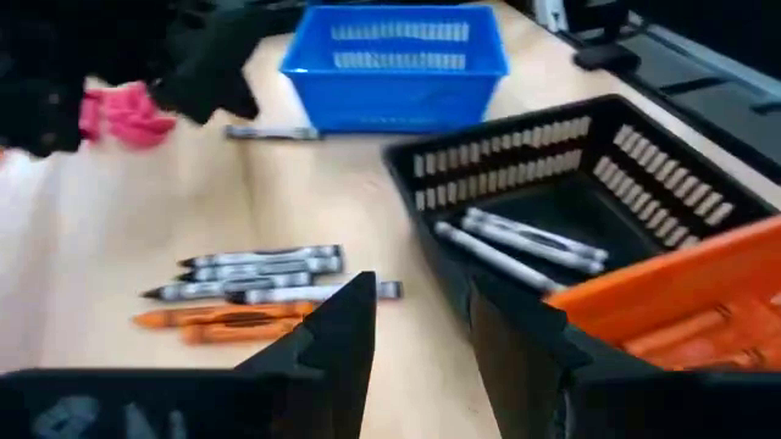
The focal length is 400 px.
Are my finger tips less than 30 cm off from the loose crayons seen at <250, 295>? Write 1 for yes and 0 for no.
1
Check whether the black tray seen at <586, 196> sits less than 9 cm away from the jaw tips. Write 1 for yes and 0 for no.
0
